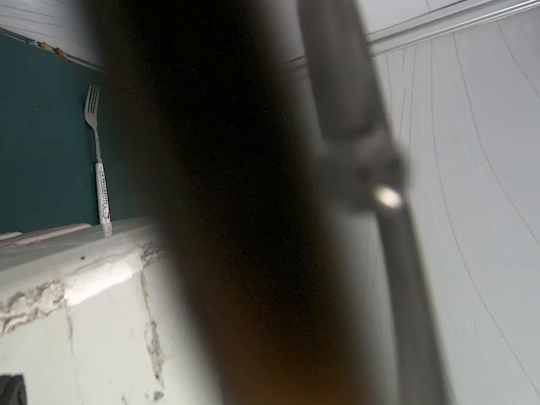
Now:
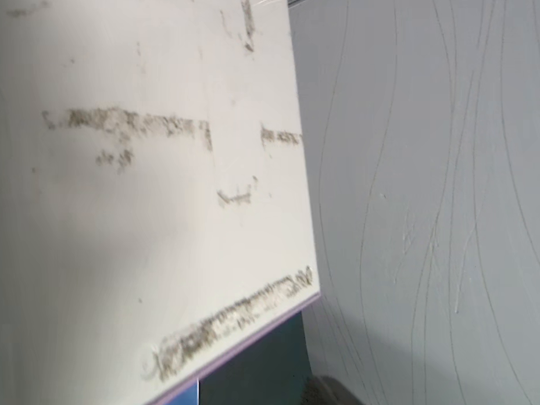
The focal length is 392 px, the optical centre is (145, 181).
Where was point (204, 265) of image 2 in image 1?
out of view
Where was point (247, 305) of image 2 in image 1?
out of view
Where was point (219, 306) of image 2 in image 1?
out of view
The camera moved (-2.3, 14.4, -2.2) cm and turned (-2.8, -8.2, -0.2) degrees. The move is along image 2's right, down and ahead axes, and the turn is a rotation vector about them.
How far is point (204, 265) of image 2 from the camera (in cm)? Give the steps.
In image 1: out of view, so can't triangulate
Depth by eye ≈ 14.4 cm
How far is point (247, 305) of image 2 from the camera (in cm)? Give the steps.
In image 1: out of view, so can't triangulate
Depth by eye ≈ 16.2 cm
